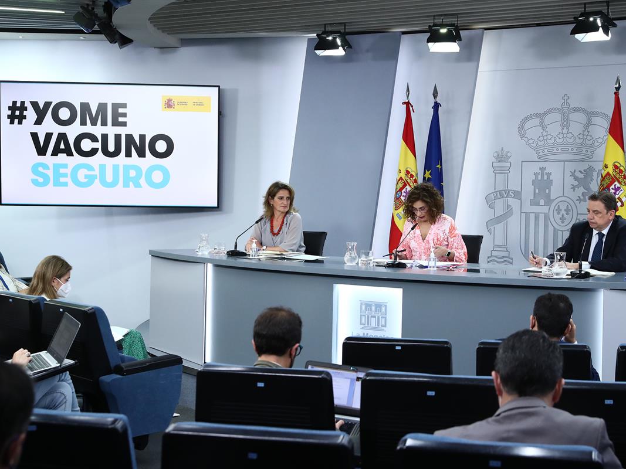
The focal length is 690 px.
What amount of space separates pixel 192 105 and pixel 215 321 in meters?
3.07

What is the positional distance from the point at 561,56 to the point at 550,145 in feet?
2.81

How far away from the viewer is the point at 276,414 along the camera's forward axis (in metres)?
2.12

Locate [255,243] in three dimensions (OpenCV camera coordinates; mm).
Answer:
(-437, 65, 5273)

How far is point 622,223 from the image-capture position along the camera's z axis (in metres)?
4.34

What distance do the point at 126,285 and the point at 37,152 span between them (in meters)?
1.76

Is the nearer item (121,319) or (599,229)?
(599,229)

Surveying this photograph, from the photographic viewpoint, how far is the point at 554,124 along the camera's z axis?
22.0 feet

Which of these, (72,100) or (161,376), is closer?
(161,376)

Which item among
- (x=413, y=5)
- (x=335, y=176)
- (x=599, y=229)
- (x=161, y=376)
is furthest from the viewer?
(x=335, y=176)

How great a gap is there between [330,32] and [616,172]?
9.94 feet

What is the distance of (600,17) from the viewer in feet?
18.7

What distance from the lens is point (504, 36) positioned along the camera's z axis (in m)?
6.90

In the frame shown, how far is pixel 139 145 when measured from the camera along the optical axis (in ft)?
24.6

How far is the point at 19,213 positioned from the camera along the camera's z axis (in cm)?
812

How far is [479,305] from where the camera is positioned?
416cm

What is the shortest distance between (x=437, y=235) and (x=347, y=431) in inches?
114

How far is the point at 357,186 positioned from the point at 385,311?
9.83 ft

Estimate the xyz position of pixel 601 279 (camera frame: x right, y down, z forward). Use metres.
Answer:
(1.66, 0.26, 3.97)

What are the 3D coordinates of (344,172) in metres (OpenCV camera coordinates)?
(0.33, -0.66, 7.35)

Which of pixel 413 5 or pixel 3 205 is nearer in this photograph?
pixel 413 5

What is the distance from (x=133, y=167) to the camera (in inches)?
296

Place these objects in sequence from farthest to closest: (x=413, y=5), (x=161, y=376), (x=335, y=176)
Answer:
(x=335, y=176)
(x=413, y=5)
(x=161, y=376)
